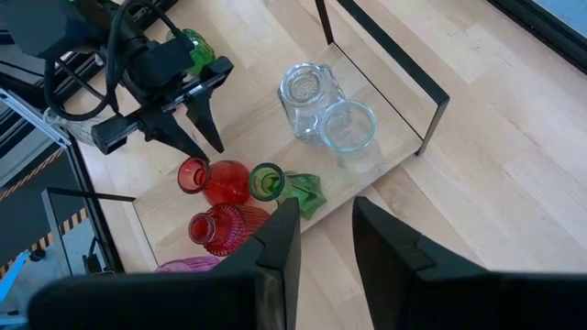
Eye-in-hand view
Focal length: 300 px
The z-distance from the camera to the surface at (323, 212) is 0.379 m.
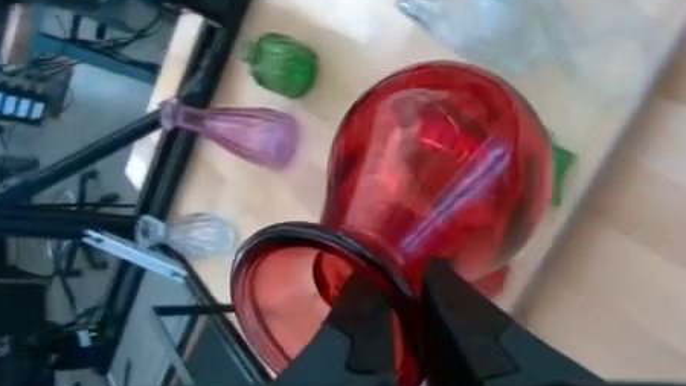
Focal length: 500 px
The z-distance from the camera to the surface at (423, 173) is 0.117 m.
